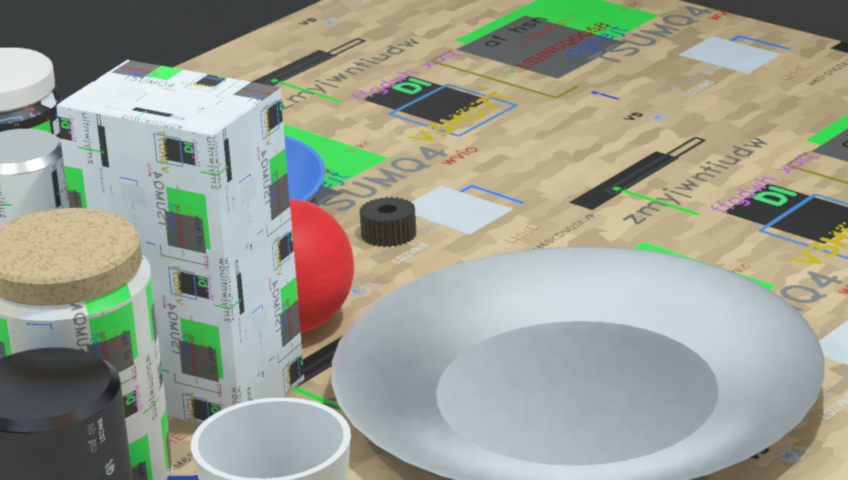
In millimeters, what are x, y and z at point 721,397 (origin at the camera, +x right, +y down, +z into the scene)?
(158, 84, 1277)

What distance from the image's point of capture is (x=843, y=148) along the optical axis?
1.555 meters

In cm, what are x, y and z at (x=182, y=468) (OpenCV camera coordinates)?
(-12.6, 11.9, 124.9)

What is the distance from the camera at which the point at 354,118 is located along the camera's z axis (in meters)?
1.634

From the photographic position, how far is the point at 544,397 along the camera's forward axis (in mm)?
1287

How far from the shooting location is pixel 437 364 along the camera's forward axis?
52.01 inches

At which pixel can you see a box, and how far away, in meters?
(197, 223), 1.225 meters

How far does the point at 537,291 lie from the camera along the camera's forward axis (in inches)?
54.23

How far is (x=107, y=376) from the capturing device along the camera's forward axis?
1118 millimetres

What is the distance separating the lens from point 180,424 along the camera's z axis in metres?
1.288

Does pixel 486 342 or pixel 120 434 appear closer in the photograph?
pixel 120 434

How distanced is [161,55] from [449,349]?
8.452ft

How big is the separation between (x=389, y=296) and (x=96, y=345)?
24.4cm

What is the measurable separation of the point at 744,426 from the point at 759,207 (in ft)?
0.913

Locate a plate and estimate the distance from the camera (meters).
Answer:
(578, 367), 1.314 meters

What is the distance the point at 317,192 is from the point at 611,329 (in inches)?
10.47

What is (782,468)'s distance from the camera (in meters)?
1.222

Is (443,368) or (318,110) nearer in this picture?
(443,368)
